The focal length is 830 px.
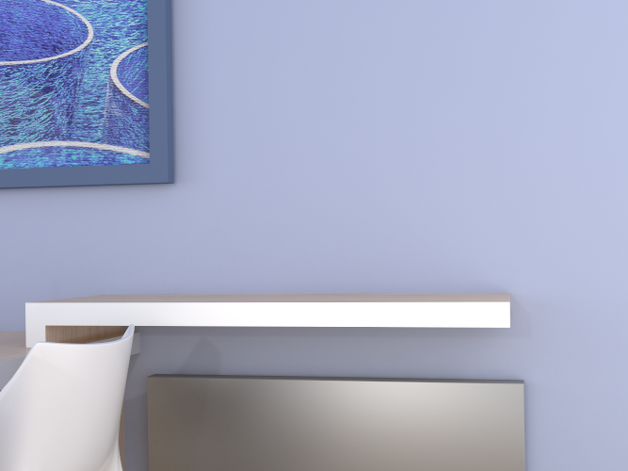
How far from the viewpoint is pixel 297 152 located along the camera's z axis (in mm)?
2608

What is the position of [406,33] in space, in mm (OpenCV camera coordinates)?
(280, -610, 2538)

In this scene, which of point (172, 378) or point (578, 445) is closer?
point (578, 445)

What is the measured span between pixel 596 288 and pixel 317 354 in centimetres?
86

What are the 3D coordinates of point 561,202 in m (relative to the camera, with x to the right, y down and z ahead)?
(0.72, -0.10, 2.42)

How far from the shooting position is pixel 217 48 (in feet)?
8.78

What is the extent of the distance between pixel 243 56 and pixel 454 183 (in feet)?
2.54

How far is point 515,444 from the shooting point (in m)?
2.36

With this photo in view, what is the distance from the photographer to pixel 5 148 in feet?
9.08

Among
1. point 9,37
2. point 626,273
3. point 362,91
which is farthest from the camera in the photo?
point 9,37

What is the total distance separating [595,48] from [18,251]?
76.5 inches

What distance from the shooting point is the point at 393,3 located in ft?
8.36

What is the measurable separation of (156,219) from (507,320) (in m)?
1.23

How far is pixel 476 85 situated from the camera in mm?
2484

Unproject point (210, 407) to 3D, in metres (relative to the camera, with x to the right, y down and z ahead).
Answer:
(-0.32, 0.53, 2.57)

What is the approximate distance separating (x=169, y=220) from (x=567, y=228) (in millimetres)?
1235

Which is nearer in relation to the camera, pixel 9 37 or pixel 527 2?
pixel 527 2

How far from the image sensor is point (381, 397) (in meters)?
2.45

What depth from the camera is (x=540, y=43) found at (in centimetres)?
244

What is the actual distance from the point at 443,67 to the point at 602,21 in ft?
1.54

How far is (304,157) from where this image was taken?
2.60 metres

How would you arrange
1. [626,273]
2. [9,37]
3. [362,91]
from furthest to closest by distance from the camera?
[9,37] → [362,91] → [626,273]
